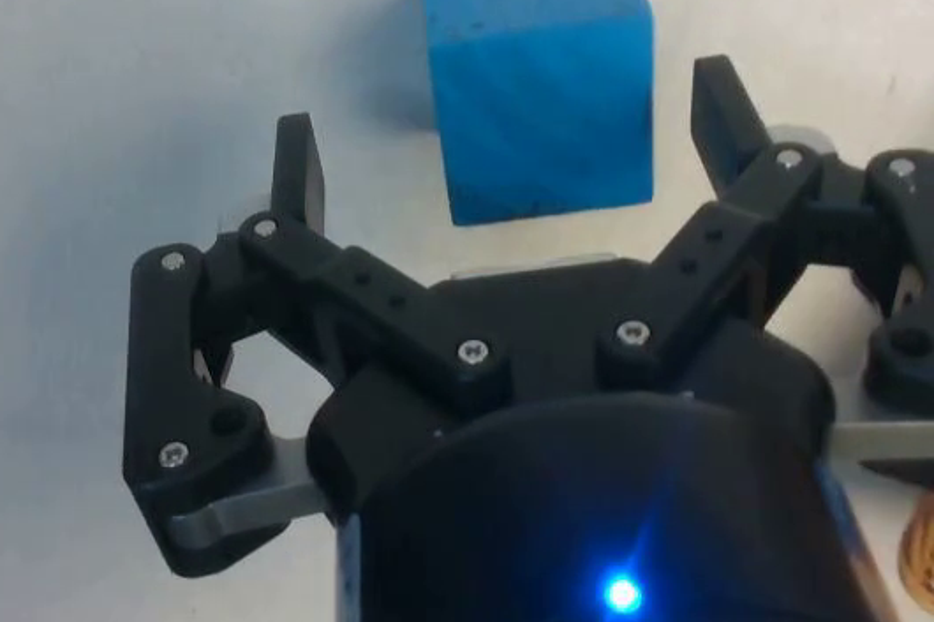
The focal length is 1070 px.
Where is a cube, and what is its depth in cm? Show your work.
Location: (538, 81)
Edge pixels: (433, 95), (655, 66)
Span in the image = sqrt((655 - 433)**2 + (95 - 66)**2) = 224 px
Physical span ~ 4.9 cm
Distance = focal length * physical span / span in the image = 1070 * 4.9 / 224 = 23.4 cm
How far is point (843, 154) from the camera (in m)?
0.309
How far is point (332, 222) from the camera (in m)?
0.324
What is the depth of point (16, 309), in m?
0.344
